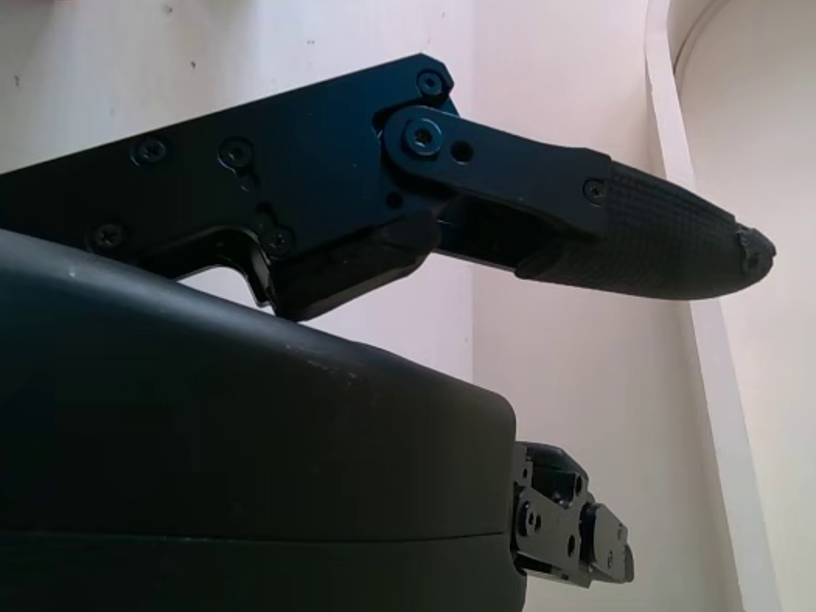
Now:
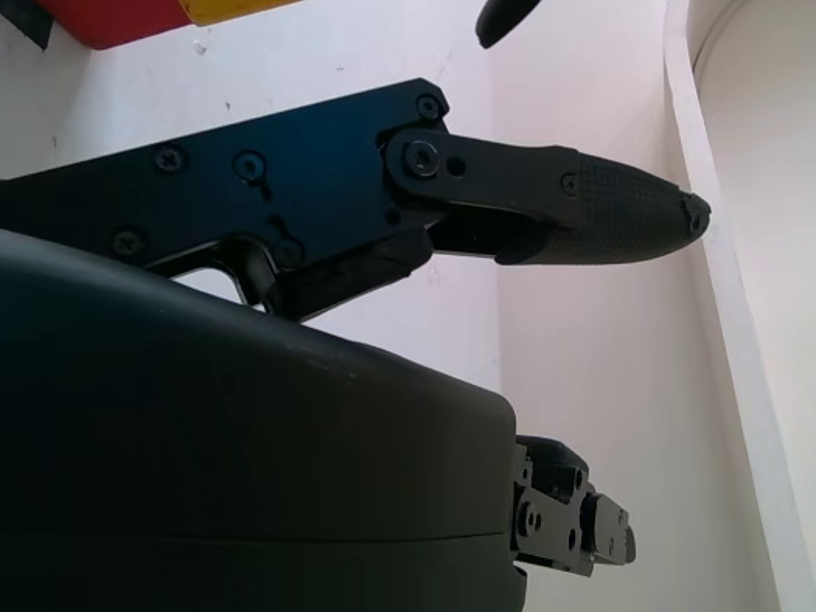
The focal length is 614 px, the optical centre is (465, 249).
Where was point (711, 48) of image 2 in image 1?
[693, 46]
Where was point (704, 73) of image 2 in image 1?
[686, 71]
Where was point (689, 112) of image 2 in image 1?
[666, 104]
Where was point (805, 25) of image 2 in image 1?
[785, 23]
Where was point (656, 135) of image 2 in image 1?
[637, 133]
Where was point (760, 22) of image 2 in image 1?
[742, 19]
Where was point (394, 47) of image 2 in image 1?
[369, 27]
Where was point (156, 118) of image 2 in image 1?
[120, 70]
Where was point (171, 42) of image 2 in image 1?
[137, 0]
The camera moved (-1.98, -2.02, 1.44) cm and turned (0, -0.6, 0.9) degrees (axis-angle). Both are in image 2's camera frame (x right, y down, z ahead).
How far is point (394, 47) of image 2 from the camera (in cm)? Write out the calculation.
In image 1: (369, 27)
Lens distortion: small
Corrected for the turn = (369, 27) rotated by (0, 0.6, -0.9) degrees = (372, 29)
Shift in x = 372 - 394 = -22 px
Pixels from centre = 372 - 465 = -93 px
Depth = (focal length · move right - pixels from centre · move ahead) / shift = (614 · (-1.98) - (-93) · 1.44) / (-22) = (-1215.72 - (-133.92)) / (-22) = -1081.8 / (-22) = 49.2 cm
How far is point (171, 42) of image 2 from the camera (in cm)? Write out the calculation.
In image 1: (137, 0)
Lens distortion: small
Corrected for the turn = (137, 0) rotated by (0, 0.6, -0.9) degrees = (141, 6)
Shift in y = 6 - 42 = -36 px
Pixels from centre = 6 - 249 = -243 px
Depth = (focal length · move down - pixels from centre · move ahead) / shift = (614 · (-2.02) - (-243) · 1.44) / (-36) = (-1240.28 - (-349.92)) / (-36) = -890.36 / (-36) = 24.7 cm
